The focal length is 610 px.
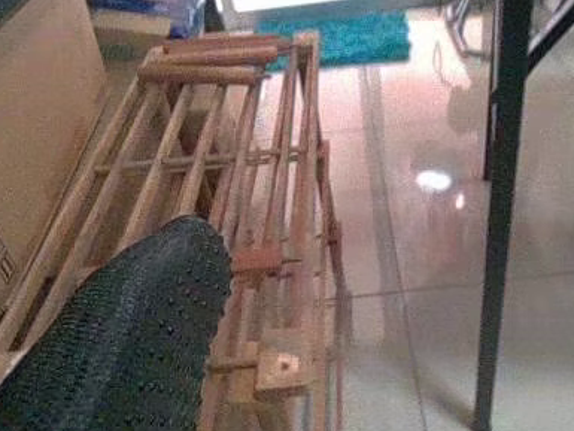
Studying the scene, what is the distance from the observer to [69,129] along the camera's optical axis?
2.499ft

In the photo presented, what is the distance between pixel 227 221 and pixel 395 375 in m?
0.48

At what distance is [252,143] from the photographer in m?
0.67

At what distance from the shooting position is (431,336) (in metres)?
0.97

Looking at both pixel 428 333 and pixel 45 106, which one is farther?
pixel 428 333

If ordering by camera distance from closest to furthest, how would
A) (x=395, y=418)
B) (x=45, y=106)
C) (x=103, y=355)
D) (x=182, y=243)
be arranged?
(x=103, y=355) → (x=182, y=243) → (x=45, y=106) → (x=395, y=418)

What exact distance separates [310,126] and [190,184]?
15.2 cm

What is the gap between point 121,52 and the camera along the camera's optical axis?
3.199ft

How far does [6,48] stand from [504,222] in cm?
53.0

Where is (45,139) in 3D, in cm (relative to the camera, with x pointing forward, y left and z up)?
(69.6, 26.1, 8.4)

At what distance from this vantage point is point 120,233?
61.1 centimetres

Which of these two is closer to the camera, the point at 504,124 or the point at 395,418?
the point at 504,124

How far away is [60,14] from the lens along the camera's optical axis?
0.76m

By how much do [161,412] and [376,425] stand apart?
2.804ft

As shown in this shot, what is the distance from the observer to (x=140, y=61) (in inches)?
38.45

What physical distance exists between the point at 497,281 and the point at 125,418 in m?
0.64

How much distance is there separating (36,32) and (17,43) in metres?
0.06

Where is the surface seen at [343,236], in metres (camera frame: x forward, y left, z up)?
(1.166, -0.109, -0.040)

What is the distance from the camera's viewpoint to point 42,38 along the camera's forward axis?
71.0cm

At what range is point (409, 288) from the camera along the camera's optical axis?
1048mm

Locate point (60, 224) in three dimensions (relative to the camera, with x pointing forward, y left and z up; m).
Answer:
(0.594, 0.208, -0.007)

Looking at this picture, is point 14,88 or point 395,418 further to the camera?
point 395,418

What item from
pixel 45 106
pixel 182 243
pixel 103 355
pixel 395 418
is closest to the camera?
pixel 103 355
